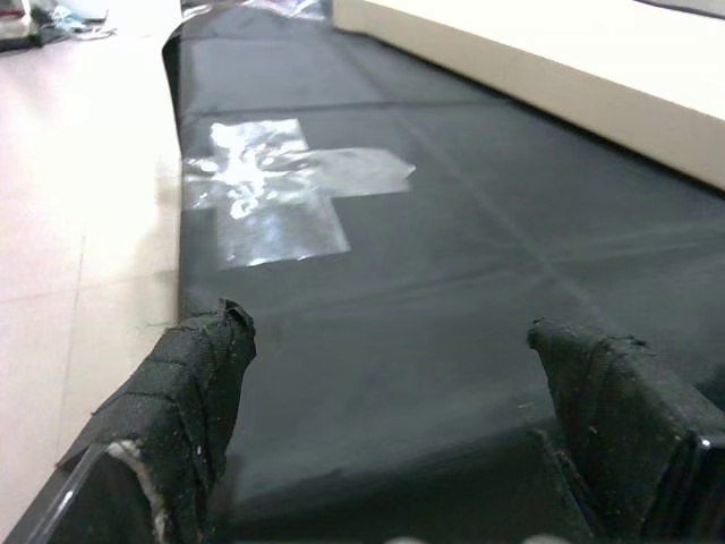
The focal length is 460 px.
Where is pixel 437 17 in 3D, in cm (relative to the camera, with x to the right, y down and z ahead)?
(6.6, -23.0, 40.8)

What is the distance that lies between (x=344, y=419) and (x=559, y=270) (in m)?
0.113

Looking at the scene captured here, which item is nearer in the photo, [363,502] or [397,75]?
[363,502]

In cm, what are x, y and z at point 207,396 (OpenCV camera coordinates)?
(-2.6, 2.0, 7.4)

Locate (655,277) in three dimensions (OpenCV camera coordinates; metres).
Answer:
(0.124, 0.002, 0.194)

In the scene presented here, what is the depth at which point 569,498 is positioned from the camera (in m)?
0.083

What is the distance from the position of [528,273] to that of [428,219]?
0.054 meters

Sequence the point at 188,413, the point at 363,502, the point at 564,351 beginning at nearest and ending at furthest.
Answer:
1. the point at 188,413
2. the point at 564,351
3. the point at 363,502

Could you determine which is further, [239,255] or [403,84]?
[403,84]

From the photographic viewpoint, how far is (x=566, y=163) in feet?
0.884

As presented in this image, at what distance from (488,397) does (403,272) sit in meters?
0.064

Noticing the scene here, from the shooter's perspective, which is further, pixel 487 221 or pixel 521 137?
pixel 521 137

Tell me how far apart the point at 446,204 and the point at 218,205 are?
11.5 centimetres

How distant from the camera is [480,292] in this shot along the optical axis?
7.20 inches

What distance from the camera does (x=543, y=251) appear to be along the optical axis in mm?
204

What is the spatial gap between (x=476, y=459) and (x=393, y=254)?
93mm

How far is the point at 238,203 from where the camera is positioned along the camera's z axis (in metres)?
0.231

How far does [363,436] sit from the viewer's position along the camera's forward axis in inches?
5.53

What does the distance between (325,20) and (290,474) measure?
0.535 m

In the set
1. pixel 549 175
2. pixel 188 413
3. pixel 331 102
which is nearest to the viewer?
pixel 188 413

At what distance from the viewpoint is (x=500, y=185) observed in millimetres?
247

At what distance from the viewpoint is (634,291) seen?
0.187 m

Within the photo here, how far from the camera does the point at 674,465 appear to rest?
0.060m
